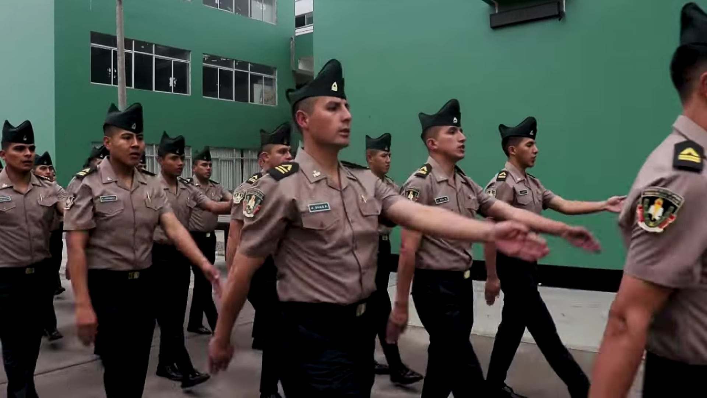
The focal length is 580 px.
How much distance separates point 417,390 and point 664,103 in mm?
5510

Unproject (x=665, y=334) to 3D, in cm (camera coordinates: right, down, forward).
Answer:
(91, 39, 171)

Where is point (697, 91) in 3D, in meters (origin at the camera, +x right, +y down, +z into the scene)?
(1.02, -0.32, 1.74)

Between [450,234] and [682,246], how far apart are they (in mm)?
799

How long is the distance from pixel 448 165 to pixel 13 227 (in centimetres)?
332

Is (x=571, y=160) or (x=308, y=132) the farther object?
(x=571, y=160)

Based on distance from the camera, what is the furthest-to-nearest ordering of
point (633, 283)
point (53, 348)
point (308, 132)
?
1. point (53, 348)
2. point (308, 132)
3. point (633, 283)

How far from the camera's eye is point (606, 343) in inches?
66.2

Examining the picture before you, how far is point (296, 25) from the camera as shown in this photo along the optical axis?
25.4 metres

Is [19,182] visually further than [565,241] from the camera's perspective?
Yes

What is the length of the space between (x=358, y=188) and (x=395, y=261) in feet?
25.8

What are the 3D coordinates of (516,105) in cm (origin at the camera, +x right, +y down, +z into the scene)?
(254, -146, 907)

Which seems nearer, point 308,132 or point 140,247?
point 308,132

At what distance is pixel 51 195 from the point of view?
4.79 metres

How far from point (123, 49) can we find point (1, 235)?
12.1 metres

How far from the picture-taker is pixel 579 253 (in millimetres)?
8375

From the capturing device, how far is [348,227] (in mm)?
2475

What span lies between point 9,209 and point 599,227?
7116 mm

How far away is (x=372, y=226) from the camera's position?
8.41ft

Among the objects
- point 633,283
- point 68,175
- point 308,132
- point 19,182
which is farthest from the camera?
point 68,175

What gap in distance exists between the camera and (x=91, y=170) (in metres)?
3.65

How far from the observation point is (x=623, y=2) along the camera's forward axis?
801 centimetres

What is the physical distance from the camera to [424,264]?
3.76 m
